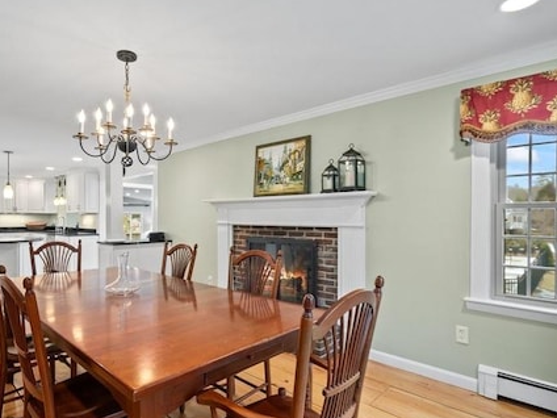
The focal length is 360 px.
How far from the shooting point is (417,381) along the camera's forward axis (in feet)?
9.38

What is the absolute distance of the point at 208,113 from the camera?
365 centimetres

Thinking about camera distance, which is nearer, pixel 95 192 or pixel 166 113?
pixel 166 113

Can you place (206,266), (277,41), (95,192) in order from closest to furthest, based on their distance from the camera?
(277,41) → (206,266) → (95,192)

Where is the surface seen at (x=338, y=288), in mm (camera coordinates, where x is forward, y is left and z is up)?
(3404, -529, -746)

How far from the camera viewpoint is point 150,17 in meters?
1.88

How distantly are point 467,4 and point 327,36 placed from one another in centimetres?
69

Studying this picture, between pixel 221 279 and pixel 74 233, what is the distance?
14.9 ft

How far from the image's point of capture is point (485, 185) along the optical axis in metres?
2.77

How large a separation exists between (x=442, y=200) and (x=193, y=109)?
233 cm

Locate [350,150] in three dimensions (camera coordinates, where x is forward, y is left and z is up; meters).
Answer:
(3.33, -0.61, 0.51)

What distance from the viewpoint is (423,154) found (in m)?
3.02

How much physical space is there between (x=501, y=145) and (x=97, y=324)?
2.87m

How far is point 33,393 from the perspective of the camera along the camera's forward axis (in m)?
1.29

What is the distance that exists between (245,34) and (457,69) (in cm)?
163

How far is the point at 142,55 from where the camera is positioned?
228cm

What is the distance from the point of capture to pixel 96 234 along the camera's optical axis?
7085 mm

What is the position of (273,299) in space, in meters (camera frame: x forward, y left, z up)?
(2.14, 0.04, -0.54)

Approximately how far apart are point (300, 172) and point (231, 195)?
3.56ft

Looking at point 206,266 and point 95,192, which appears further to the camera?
point 95,192

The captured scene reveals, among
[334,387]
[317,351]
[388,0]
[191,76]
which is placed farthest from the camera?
[317,351]

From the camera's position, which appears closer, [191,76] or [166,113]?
[191,76]

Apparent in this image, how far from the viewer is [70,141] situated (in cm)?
453
